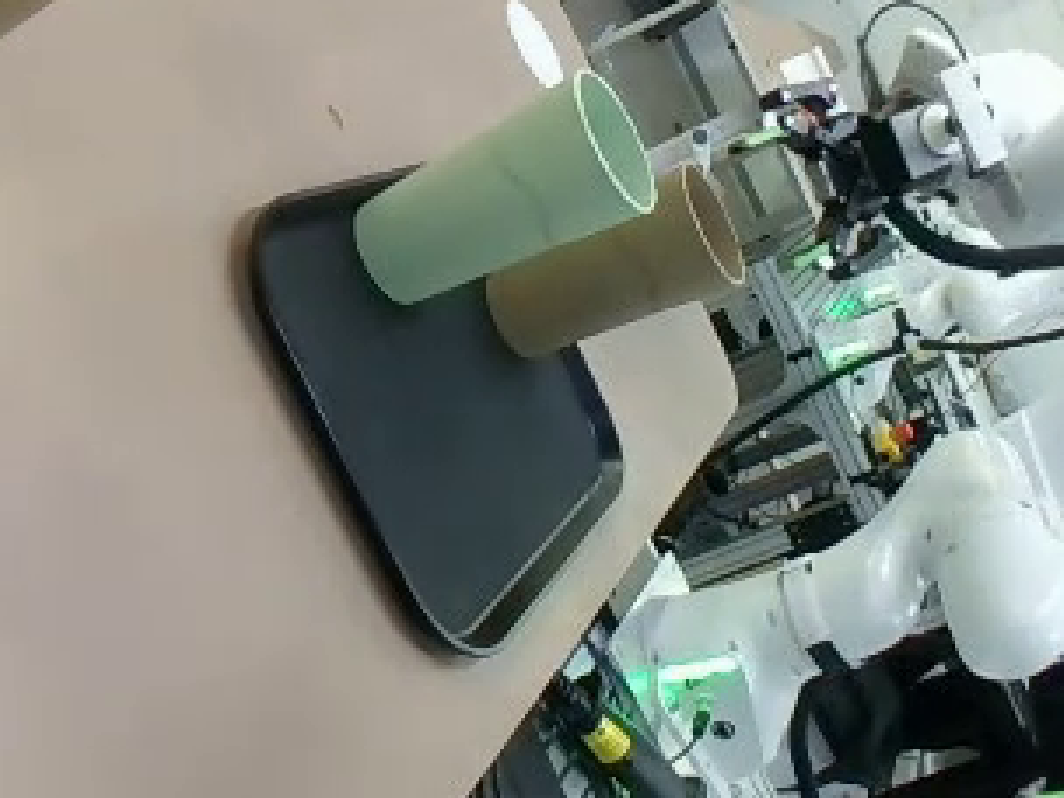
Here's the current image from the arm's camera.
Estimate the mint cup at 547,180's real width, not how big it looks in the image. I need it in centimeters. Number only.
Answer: 7
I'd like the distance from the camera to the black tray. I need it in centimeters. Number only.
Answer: 75
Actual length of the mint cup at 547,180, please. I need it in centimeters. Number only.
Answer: 17
